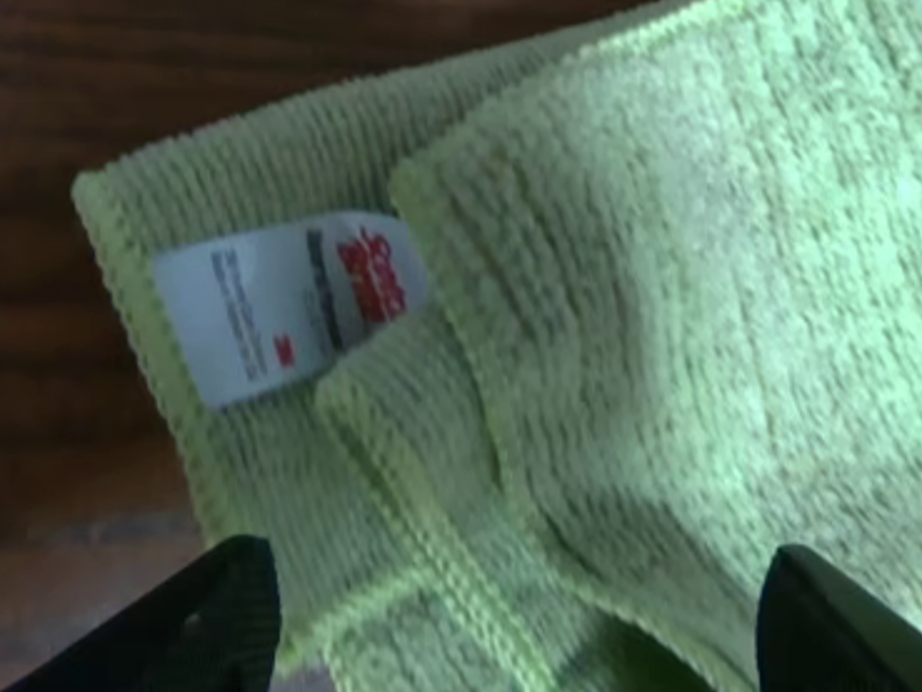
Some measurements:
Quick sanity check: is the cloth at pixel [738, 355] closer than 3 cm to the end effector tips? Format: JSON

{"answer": false}

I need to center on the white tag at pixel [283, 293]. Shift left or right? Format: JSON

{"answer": "left"}

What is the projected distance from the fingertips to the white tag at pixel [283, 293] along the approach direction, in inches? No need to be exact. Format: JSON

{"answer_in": 1}

